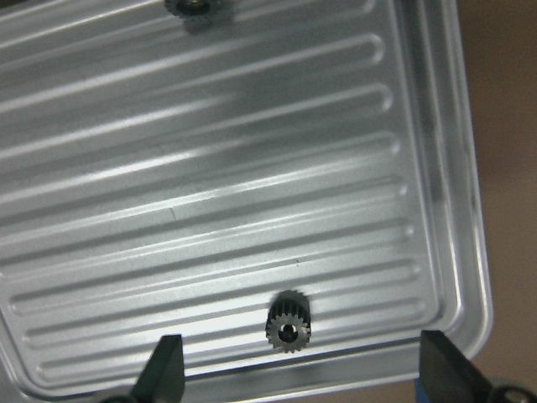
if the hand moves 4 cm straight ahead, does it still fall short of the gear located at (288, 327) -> No
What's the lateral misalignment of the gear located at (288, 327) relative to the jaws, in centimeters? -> left 0.3
